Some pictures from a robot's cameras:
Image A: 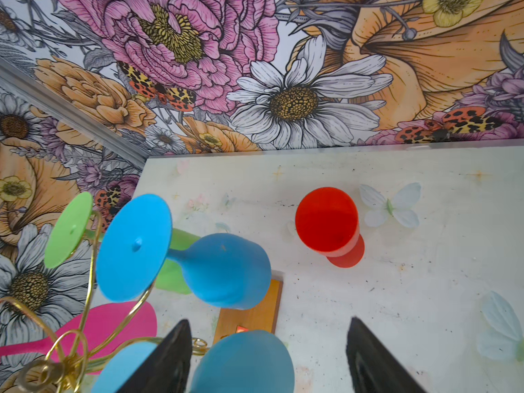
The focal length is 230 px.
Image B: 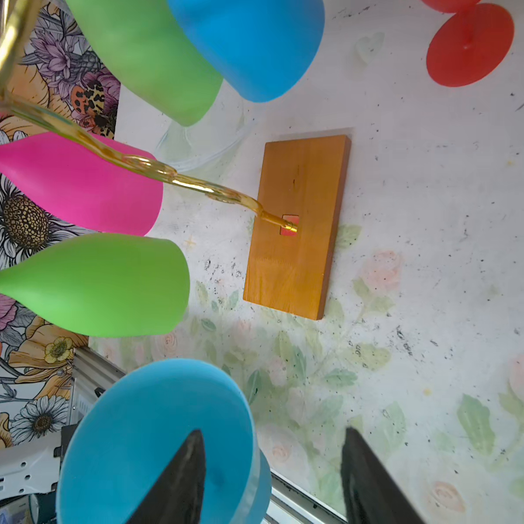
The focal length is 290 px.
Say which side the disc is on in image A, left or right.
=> left
